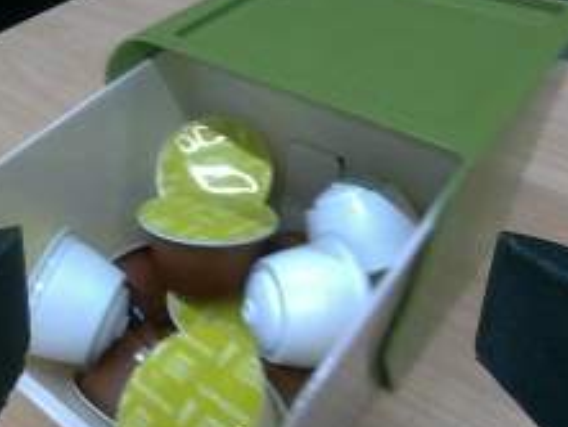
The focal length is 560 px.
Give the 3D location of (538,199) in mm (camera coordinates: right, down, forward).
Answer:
(147, -8, 354)

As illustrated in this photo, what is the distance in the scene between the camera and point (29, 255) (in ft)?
0.691

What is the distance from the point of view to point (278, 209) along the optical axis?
274 mm

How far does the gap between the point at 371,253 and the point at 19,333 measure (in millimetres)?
142

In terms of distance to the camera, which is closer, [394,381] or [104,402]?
[104,402]

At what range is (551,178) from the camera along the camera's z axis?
369 mm

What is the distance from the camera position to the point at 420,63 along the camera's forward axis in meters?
0.214

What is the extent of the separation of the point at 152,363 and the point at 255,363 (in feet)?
0.125

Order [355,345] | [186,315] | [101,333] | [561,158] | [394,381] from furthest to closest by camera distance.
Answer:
[561,158] → [394,381] → [186,315] → [101,333] → [355,345]

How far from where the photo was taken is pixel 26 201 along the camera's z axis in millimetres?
200

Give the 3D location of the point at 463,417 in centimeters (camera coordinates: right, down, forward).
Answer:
(7.5, 8.7, 24.7)

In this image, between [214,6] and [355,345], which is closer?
[355,345]

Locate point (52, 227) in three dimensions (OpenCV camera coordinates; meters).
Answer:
(-0.094, 0.006, 0.216)

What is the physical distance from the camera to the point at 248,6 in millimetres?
252

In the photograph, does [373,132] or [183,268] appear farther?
[373,132]

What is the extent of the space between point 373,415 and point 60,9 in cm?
51.2

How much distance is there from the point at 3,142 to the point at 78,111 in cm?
21.8

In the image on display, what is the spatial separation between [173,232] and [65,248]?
38 millimetres

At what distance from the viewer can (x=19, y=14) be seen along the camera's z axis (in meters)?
1.037

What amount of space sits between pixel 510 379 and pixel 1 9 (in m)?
1.139

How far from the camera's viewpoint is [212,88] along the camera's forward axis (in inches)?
9.90

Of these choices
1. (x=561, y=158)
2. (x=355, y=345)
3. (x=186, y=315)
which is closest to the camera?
(x=355, y=345)

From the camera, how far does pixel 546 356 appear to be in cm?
8.4
